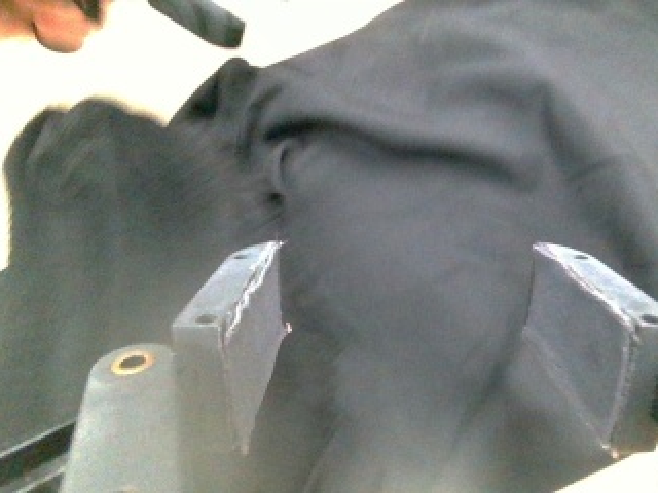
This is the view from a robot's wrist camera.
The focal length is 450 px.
Depth of pixel [545, 204] from the viewer, in centimeters? A rough figure will do. Digits only. -> 19
Check if pixel [601, 241] is closer to camera than pixel [371, 198]. (yes/no) -> Yes
Guess how far pixel [379, 266] is from the lens. In centimeters, please. A rough figure will do. Digits only. -> 20
Please compute the straight-line distance between pixel [601, 241] and pixel [545, 204]. In centimeters, please. A rough figure will do. Digits only. -> 3
Of pixel [200, 399] and pixel [457, 208], is the latter farther from the camera? (yes/no) -> Yes
What's the camera depth reading for pixel [537, 150], in centimeters? A rough figure will do. Digits only. -> 21
Distance of pixel [379, 266] relative to pixel [537, 150], in centimeters? A rough figure will do. Digits only. -> 9
